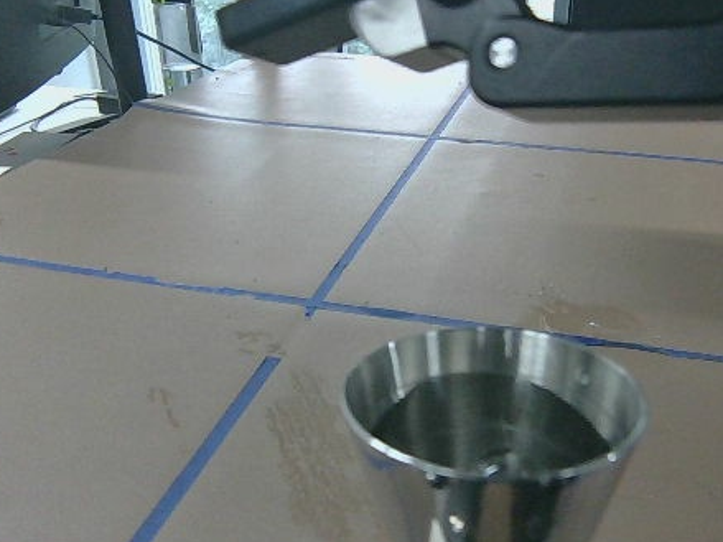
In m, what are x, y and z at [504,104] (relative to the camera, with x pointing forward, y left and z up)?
(0.126, -0.024, 0.028)

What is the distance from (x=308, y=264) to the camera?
63.0 centimetres

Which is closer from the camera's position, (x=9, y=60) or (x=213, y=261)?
(x=213, y=261)

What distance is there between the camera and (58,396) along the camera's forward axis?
48.6 cm

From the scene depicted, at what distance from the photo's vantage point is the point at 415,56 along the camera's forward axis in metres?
0.137

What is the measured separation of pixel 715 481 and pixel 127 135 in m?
0.757

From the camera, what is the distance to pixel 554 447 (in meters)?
0.157

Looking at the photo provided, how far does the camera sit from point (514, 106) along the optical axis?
0.125 metres

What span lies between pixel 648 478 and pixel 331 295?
0.882 feet

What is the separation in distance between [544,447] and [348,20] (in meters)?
0.093

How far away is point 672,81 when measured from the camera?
11.5 cm

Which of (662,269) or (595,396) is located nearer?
(595,396)

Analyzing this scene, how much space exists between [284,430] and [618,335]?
239 mm

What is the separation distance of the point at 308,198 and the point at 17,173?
1.034 feet

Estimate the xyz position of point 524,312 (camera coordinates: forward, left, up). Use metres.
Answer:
(0.552, -0.119, -0.030)

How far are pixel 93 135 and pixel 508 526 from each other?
2.943 feet

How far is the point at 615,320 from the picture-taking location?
0.539 m

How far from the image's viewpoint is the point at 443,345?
0.163 meters

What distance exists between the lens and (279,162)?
842mm

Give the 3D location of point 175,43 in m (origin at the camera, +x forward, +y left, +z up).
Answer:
(1.286, 0.306, 0.376)

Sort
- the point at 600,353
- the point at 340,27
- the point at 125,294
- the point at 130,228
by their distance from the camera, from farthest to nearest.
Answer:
the point at 130,228
the point at 125,294
the point at 600,353
the point at 340,27

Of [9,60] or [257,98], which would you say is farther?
[257,98]

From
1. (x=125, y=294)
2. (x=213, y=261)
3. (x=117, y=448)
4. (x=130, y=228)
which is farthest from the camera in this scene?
(x=130, y=228)
